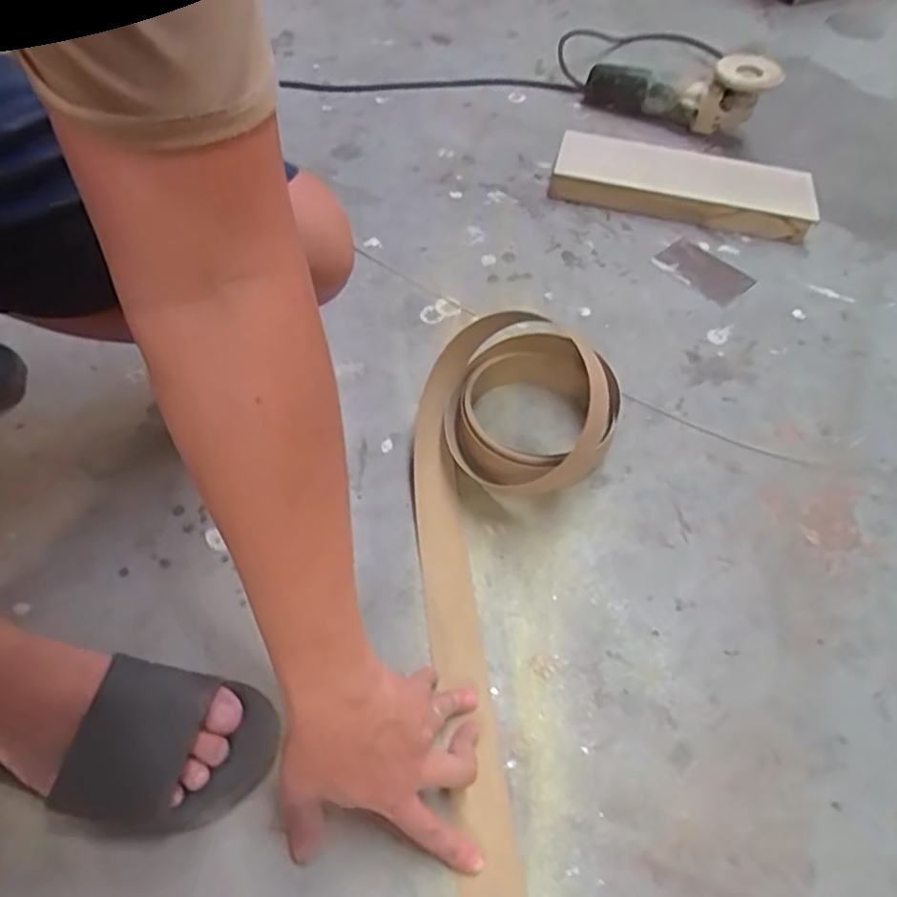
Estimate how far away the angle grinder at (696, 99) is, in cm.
104.2
